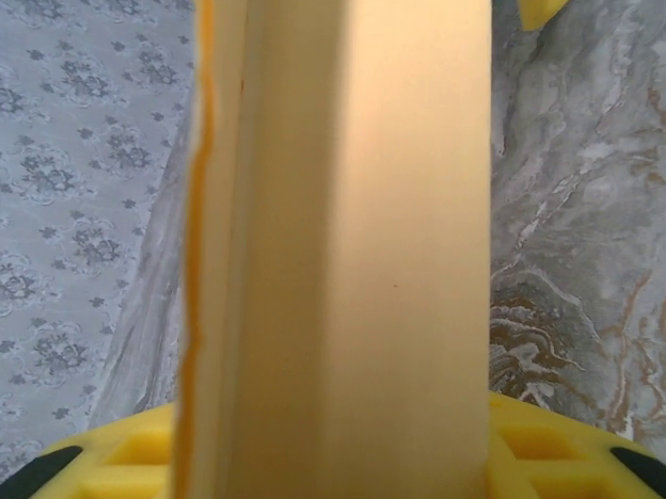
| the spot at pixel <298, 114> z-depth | 0.060 meters. |
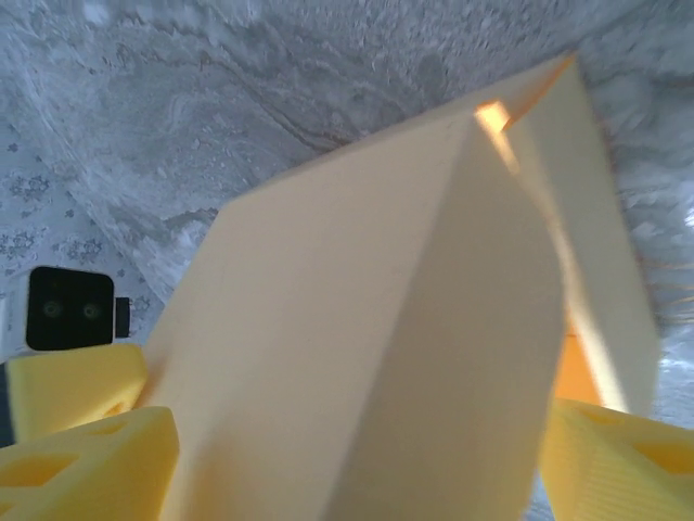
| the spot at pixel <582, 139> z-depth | 0.109 meters. |
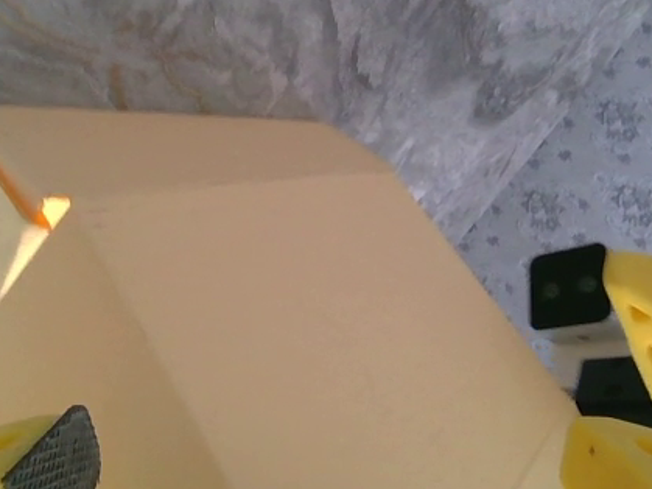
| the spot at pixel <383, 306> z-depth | 0.174 meters. |
